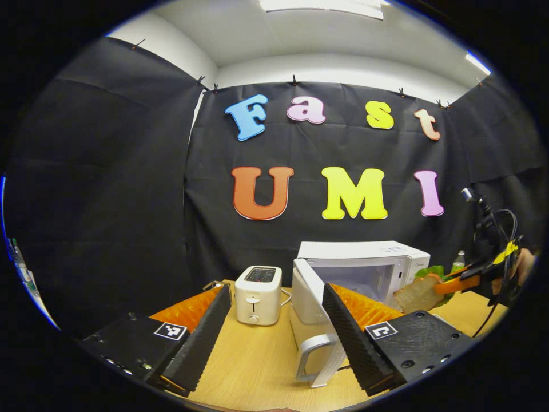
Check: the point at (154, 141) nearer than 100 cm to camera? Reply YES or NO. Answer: YES
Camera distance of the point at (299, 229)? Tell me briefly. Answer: 83.7 cm, roughly.
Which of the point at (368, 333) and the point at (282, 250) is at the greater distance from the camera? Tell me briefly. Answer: My answer is the point at (282, 250).
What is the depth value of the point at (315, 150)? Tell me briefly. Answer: Its depth is about 87.0 cm.
